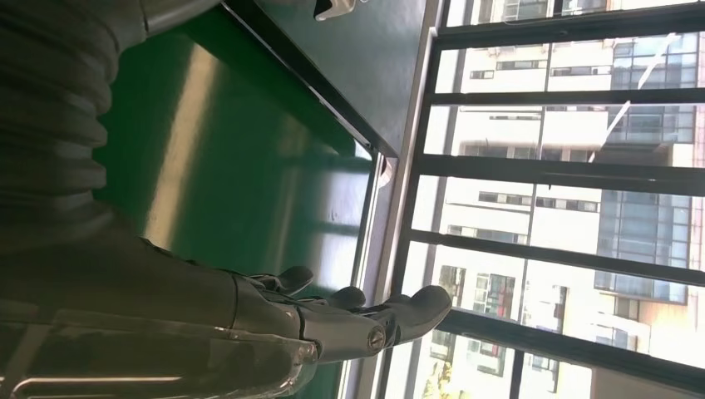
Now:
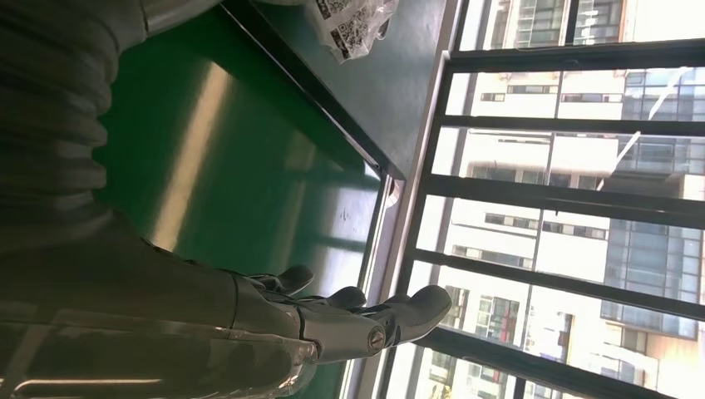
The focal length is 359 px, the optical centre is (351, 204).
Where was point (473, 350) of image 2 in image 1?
[471, 326]
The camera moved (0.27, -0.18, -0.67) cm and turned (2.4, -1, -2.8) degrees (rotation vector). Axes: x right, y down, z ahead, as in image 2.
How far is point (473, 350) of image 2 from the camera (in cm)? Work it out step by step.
In image 1: (471, 326)
Lens distortion: small
Corrected for the turn = (471, 326) rotated by (-2.4, 1, 2.8) degrees = (473, 350)
Disparity in x = 473 - 473 = 0 px, too small to triangulate
Depth by eye ≈ 208.4 cm
